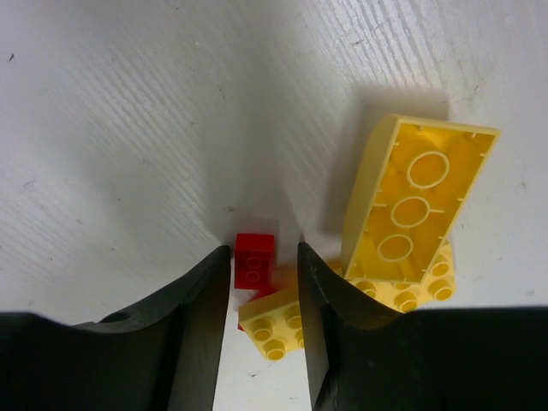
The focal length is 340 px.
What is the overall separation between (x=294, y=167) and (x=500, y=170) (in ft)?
0.262

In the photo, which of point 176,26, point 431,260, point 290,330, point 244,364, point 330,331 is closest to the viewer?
point 330,331

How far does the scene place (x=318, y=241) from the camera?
0.148m

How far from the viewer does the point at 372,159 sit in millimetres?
113

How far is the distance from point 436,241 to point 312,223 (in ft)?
0.158

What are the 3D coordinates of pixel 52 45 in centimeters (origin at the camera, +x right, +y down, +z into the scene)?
(-6.9, -5.0, 10.3)

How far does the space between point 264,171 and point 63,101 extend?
0.072m

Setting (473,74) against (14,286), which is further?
(14,286)

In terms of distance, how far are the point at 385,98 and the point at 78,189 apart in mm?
120

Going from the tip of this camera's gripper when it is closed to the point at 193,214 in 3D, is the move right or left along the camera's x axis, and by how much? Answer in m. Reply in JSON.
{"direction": "left", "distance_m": 0.028}

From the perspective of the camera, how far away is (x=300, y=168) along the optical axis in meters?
0.128

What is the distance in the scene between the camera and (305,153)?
125 mm

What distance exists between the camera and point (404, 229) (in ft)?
0.391

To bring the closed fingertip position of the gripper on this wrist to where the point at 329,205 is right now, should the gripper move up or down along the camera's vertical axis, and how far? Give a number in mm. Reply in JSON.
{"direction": "up", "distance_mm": 20}

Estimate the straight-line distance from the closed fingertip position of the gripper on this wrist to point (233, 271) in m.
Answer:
0.018

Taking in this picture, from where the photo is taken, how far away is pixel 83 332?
0.042 meters

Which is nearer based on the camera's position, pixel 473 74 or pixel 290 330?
pixel 473 74

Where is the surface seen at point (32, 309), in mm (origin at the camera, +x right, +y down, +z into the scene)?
(-125, 52, 172)

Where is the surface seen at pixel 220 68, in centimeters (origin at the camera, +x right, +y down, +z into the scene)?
(-1.8, -4.5, 10.8)

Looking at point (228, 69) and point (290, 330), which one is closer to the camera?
point (228, 69)

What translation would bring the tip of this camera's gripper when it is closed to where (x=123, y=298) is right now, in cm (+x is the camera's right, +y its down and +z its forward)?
(-7.1, 2.6, 1.9)

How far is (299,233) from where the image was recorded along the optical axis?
0.146 meters

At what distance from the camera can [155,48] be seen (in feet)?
0.342

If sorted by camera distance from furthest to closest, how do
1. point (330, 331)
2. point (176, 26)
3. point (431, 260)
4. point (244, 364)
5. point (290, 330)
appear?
point (244, 364) > point (290, 330) > point (431, 260) > point (176, 26) > point (330, 331)

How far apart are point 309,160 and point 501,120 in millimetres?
69

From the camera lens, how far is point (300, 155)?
0.411 feet

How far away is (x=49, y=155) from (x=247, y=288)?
9.3 centimetres
